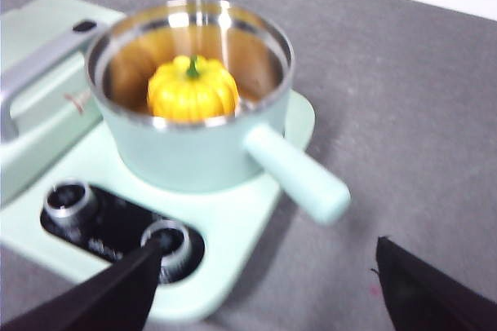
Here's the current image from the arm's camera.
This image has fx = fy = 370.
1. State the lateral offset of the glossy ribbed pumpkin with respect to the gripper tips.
For the fingers to line up with the glossy ribbed pumpkin, the hand should shift 6.5 cm to the left.
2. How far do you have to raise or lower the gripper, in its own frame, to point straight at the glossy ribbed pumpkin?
From the hand camera's perspective, the glossy ribbed pumpkin is offset from the gripper centerline by 1.7 cm up.
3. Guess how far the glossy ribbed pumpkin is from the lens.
Relative to the camera, the glossy ribbed pumpkin sits at a depth of 31.3 cm.
